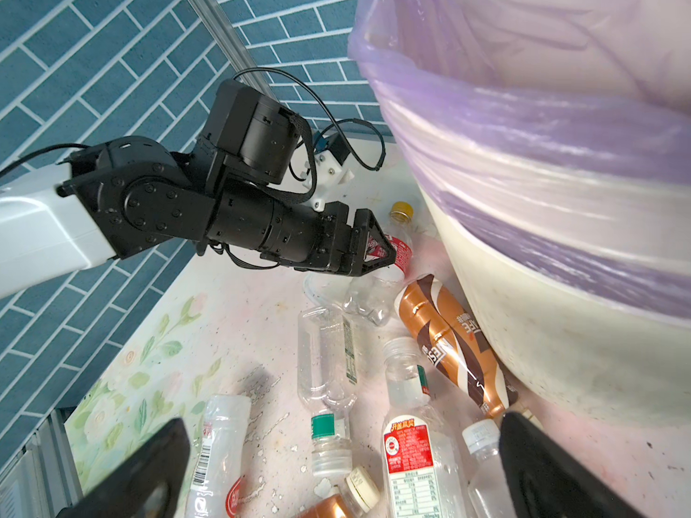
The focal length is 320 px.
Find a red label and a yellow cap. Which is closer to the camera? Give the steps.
Red label: at (408, 449), depth ≈ 26.9 cm
Yellow cap: at (402, 208), depth ≈ 46.0 cm
Depths: 26.9 < 46.0
Answer: red label
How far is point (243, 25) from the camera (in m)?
0.601
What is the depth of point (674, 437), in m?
0.248
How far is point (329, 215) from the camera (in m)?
0.310
